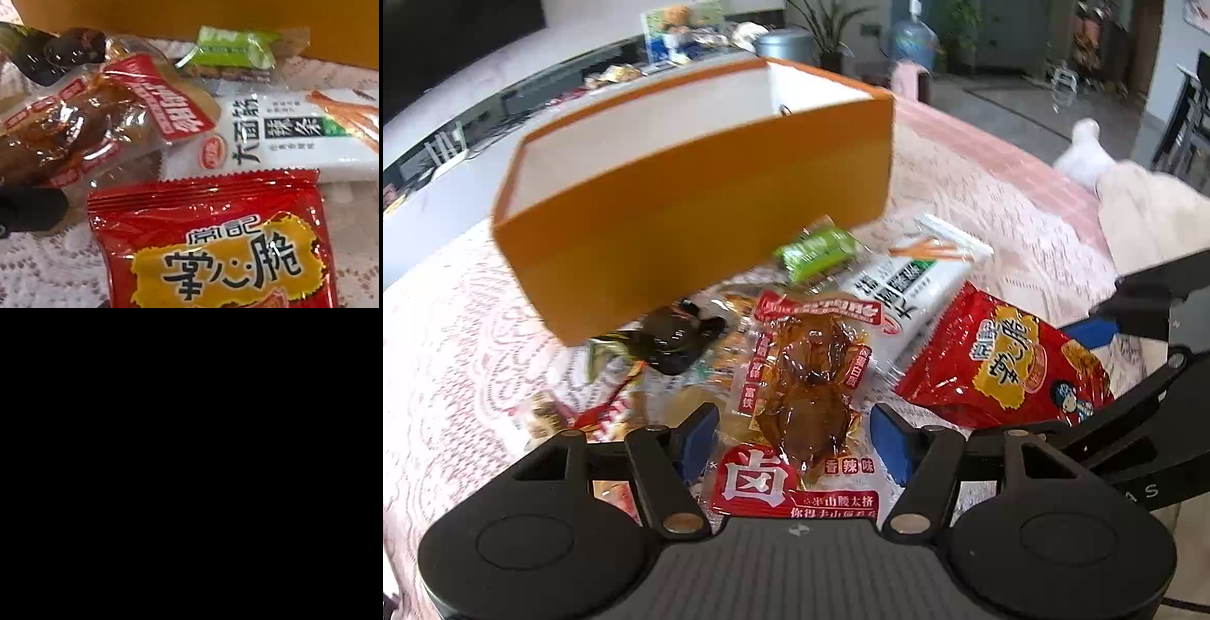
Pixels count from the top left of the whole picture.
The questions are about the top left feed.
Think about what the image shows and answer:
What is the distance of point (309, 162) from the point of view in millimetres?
201

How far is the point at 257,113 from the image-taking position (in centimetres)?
22.4

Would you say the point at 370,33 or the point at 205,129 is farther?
the point at 370,33

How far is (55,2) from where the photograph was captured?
0.32 meters

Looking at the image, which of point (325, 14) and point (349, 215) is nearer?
point (349, 215)

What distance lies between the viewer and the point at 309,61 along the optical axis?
287 millimetres

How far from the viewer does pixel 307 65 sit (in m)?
0.29

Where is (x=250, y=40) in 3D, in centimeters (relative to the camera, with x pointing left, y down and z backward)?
(-3.7, -7.1, -26.5)

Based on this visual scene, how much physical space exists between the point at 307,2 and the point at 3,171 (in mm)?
199

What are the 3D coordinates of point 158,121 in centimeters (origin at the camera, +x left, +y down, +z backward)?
(1.6, -1.6, -21.9)

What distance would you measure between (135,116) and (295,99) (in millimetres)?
84

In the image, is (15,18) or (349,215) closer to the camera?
(349,215)

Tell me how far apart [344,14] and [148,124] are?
139 mm

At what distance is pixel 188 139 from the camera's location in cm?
22.0

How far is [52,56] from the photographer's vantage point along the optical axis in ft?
0.91

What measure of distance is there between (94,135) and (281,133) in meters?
0.09

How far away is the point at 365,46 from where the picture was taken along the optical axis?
0.864ft
